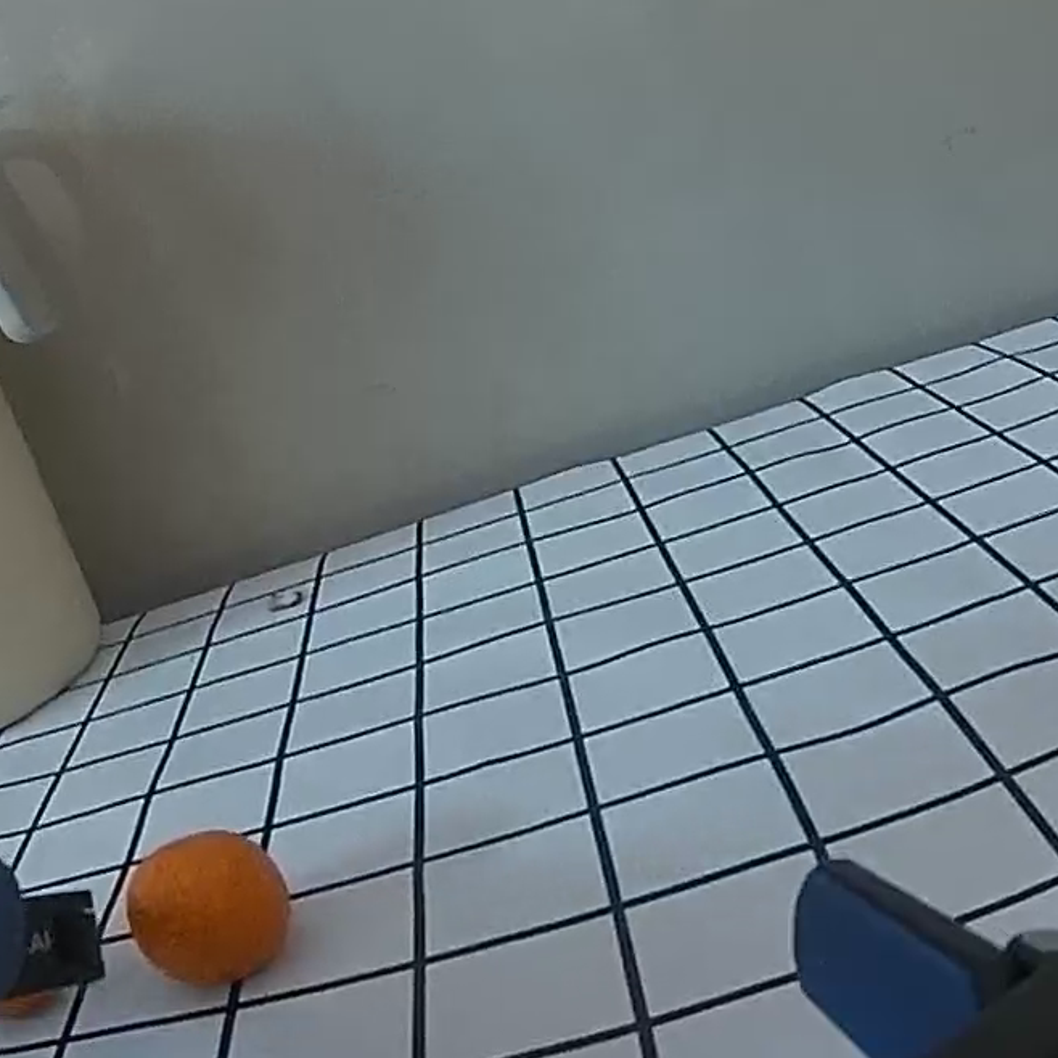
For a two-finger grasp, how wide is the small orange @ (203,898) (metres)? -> 0.039m.
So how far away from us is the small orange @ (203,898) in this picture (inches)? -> 10.7in.
